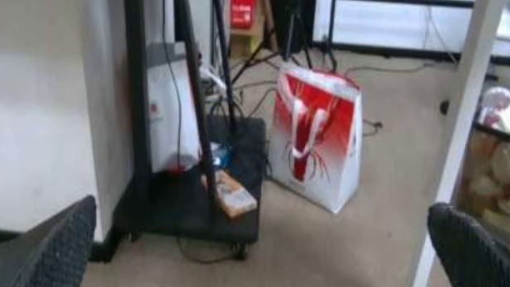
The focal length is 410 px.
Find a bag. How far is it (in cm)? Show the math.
Position in the image: (315, 137)
Endpoints: (271, 132), (360, 145)
Size in pixels = sqrt((360 - 271)^2 + (145 - 132)^2) = 90 px
Real size ≈ 31.1 cm
Depth = focal length * real size / size in pixels = 410 * 31.1 / 90 = 141.7 cm
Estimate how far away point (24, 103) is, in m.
0.984
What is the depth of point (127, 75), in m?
1.168
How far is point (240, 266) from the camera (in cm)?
114.6
